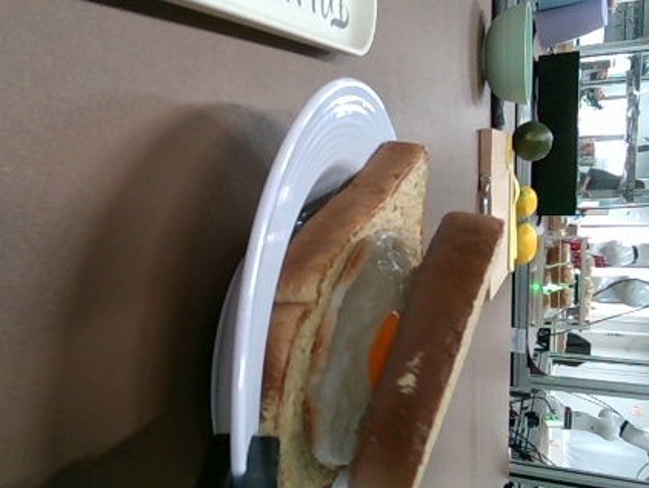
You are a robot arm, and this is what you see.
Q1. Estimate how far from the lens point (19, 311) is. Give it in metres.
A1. Roughly 0.128m.

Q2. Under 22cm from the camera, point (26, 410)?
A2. Yes.

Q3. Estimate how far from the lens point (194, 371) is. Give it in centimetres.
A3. Roughly 19.3cm.

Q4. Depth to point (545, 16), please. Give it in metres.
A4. Roughly 1.077m.

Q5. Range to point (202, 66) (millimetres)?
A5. Roughly 196mm.

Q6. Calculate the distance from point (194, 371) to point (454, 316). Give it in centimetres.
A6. Roughly 8.5cm.

